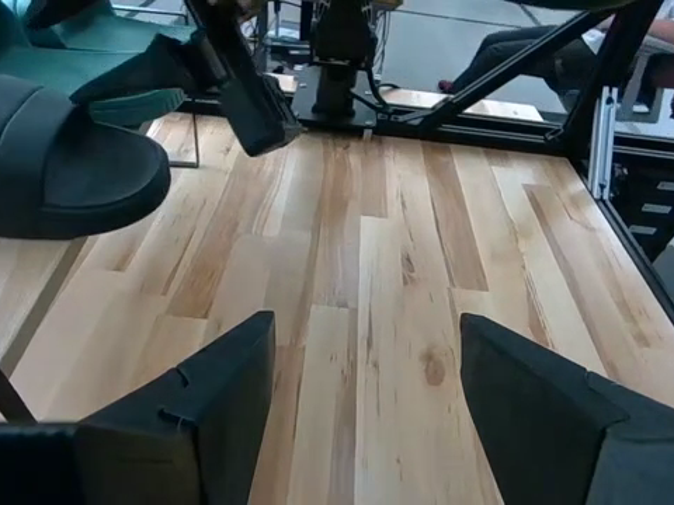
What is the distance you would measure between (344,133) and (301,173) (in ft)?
0.444

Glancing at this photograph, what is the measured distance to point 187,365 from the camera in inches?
2.98

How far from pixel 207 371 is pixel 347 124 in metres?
0.640

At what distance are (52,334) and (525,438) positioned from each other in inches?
15.96

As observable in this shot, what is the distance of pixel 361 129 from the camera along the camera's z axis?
2.245 ft

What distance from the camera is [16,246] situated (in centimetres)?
44.7

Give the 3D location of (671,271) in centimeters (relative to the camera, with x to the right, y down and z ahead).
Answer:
(144.3, 8.2, 195.4)

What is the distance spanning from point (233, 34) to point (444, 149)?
0.494 metres

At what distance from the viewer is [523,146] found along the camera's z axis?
0.711 metres

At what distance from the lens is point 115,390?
0.346 meters

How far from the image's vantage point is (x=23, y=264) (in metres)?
0.431

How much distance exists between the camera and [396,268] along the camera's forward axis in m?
0.482

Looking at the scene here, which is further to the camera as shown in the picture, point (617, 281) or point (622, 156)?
point (622, 156)

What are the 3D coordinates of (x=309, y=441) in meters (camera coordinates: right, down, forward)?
(-0.020, 0.139, 0.333)

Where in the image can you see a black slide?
[7,140]

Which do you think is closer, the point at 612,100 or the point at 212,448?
the point at 212,448

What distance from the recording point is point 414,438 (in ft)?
1.126

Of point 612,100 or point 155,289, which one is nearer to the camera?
point 155,289
